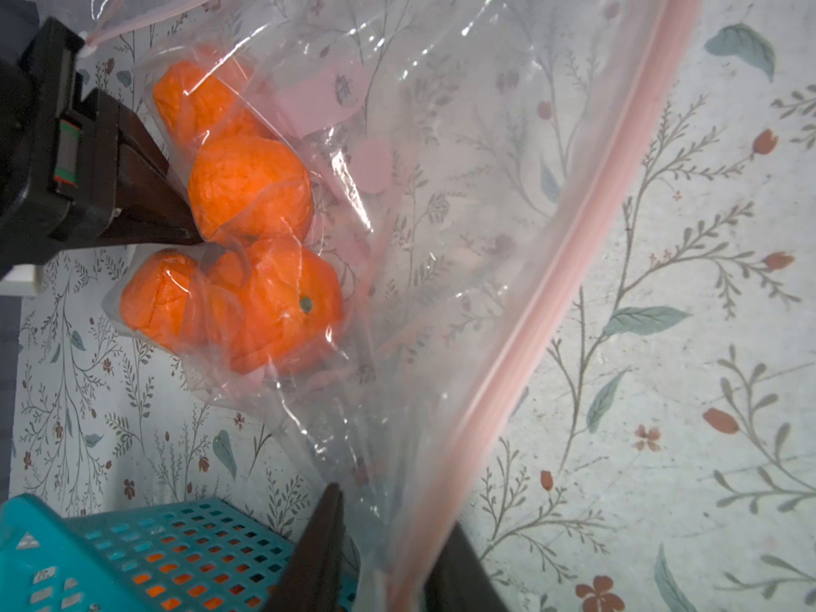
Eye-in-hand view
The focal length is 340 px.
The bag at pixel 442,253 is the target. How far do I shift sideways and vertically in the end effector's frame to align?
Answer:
right: 1.4 inches / up: 1.1 inches
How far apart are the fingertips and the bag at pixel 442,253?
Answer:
4.9 inches
